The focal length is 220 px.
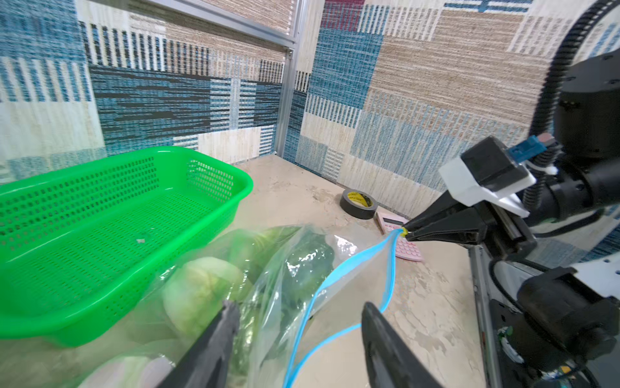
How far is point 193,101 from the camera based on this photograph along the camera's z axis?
56.4 cm

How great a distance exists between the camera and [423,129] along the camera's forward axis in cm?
60.8

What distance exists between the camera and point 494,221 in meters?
0.225

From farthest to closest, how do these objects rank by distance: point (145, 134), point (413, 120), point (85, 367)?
point (413, 120) > point (145, 134) > point (85, 367)

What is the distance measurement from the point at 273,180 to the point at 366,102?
1.210 feet

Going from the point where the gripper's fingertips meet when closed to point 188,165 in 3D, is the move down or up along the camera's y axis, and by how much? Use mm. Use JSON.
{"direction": "up", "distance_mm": 102}

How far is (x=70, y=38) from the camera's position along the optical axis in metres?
0.350

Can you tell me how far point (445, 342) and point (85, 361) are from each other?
49.1 centimetres

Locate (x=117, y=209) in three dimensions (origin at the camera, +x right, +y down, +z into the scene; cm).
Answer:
(-35.6, 3.8, 42.4)

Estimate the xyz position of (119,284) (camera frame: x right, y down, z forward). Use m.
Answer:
(-0.187, 0.093, 0.225)

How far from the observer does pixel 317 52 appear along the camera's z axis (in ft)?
2.347

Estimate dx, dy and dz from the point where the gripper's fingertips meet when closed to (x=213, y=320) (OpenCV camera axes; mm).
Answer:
(-33, -4, -14)

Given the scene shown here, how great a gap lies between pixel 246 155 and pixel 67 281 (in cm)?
55.9

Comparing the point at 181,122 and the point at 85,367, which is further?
the point at 181,122

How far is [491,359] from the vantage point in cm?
34.0

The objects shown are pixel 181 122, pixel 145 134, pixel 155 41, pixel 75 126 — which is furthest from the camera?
pixel 181 122

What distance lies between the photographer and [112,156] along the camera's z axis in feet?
1.352

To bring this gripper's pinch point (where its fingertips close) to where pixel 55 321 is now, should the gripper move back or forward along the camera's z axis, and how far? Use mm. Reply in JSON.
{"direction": "forward", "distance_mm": 90}

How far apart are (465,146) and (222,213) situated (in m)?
0.615

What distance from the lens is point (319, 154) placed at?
32.32 inches

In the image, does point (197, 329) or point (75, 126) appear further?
point (75, 126)

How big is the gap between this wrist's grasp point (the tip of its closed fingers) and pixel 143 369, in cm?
18.3

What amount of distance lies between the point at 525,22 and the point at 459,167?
515 millimetres

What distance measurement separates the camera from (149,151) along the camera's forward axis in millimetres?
475

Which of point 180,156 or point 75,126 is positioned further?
point 180,156

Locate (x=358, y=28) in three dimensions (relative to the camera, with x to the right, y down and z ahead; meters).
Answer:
(0.169, -0.432, 0.627)

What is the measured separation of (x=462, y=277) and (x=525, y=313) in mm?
138
